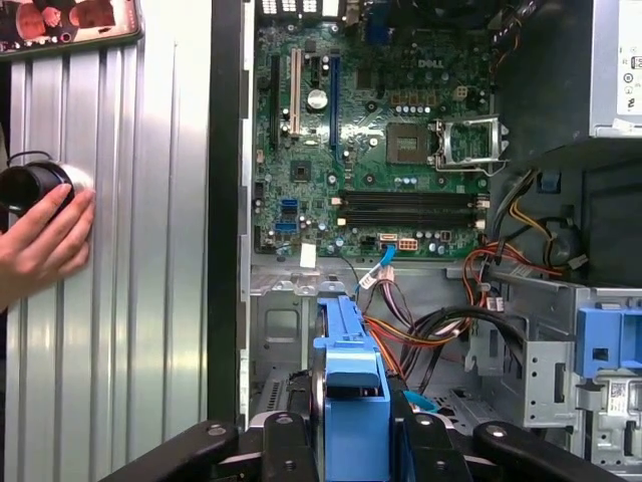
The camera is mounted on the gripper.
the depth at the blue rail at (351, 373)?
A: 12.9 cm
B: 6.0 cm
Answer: A
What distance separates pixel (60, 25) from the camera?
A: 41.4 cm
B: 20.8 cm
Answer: A
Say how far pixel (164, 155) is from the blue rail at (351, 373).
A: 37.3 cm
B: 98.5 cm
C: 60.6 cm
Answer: A
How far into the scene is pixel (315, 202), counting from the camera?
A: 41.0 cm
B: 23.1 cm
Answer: A
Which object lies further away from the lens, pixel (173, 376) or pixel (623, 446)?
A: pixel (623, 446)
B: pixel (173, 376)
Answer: B
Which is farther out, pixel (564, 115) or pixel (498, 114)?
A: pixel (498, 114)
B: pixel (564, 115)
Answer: A
